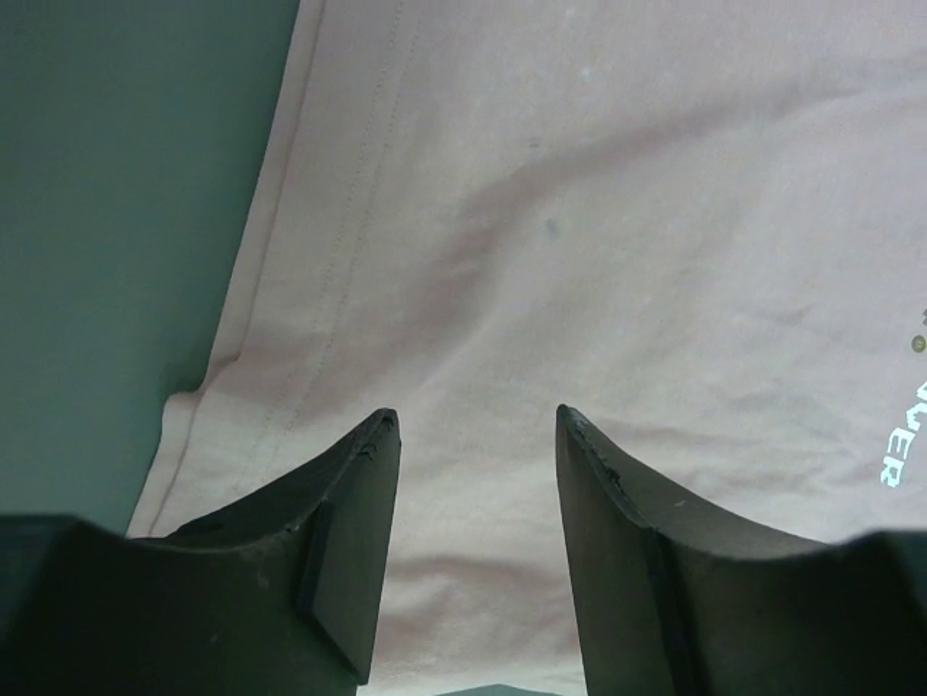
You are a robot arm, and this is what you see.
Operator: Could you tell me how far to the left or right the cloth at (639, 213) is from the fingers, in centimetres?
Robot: 6 centimeters right
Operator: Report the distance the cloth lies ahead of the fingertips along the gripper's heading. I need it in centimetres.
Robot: 8 centimeters
